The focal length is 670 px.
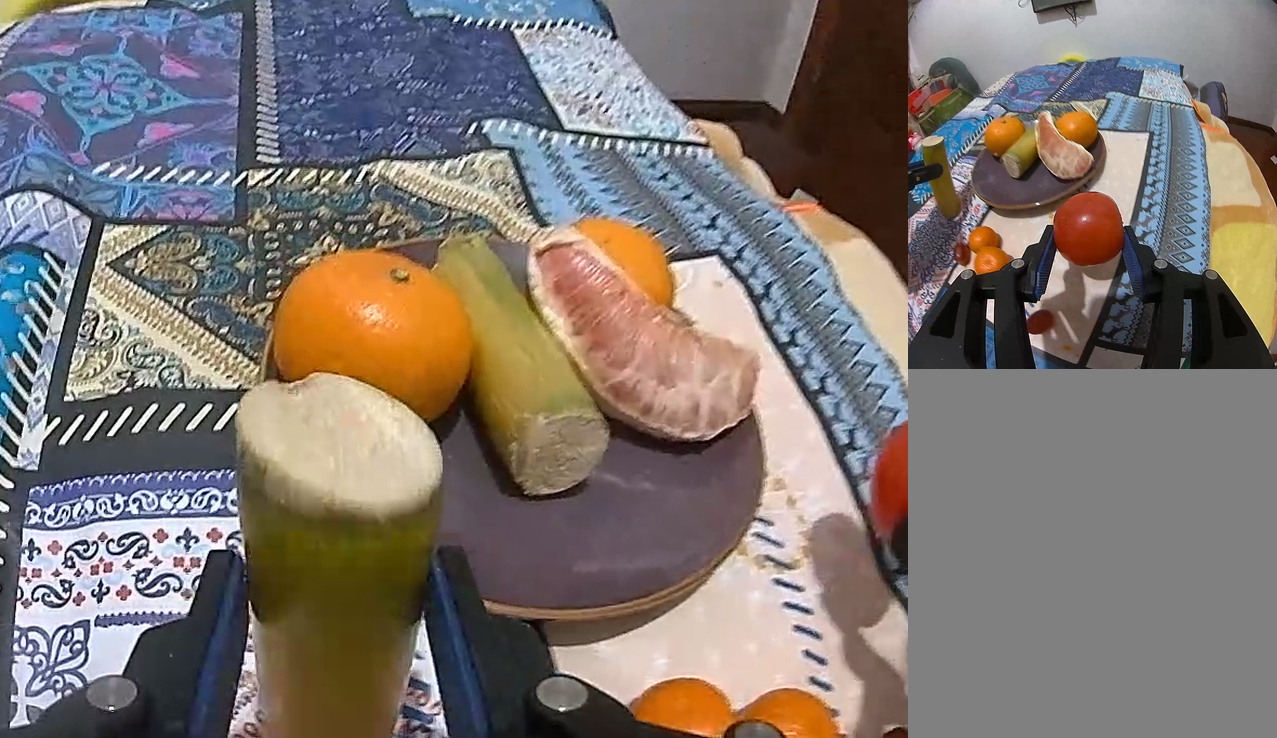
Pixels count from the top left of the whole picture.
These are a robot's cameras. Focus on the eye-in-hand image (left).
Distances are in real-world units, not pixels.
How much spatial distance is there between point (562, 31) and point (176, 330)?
1.400 feet

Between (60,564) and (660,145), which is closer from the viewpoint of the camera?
(60,564)

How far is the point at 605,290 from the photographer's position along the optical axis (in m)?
0.240

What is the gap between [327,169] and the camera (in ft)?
1.220

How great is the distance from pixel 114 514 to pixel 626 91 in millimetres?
462

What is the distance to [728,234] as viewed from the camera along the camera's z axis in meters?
0.369

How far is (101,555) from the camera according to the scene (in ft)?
0.603

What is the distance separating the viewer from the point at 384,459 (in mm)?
99

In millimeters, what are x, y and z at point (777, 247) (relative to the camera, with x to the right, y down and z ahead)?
(197, -73, 364)

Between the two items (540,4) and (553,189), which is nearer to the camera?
(553,189)

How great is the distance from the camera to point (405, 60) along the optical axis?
0.449 meters

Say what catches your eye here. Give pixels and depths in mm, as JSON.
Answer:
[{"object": "dark round plate", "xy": [611, 545], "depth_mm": 215}, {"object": "peeled pomelo segment", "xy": [648, 351], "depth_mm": 240}]

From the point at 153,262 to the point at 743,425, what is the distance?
27.1cm

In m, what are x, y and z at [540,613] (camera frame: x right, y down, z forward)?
(0.026, 0.068, 0.179)

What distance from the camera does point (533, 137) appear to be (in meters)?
0.417

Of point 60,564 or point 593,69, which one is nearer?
point 60,564

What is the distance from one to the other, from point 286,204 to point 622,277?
190 mm

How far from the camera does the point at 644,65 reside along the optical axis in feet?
5.574
